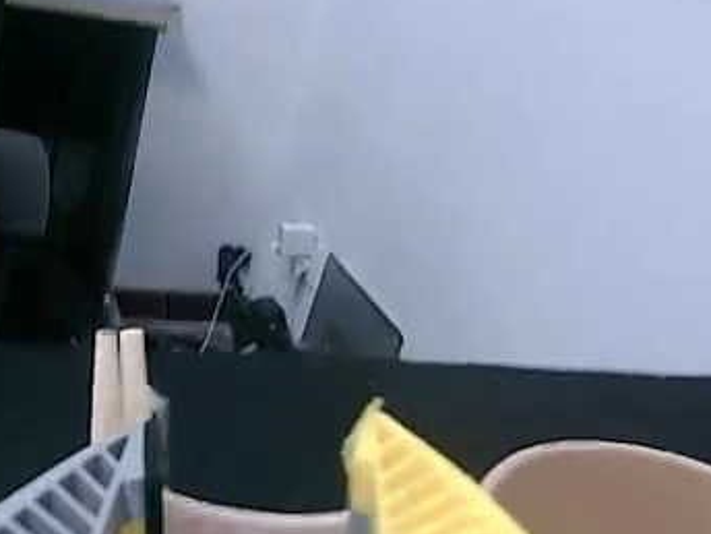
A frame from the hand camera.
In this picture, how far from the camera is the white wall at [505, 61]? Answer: 1.207 m.
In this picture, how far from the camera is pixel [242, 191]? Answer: 1.831 m.
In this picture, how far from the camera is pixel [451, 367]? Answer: 0.602 m.
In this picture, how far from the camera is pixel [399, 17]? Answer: 1.439 m.
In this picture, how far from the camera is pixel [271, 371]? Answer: 0.539 m.
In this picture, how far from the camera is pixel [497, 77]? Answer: 1.219 m.
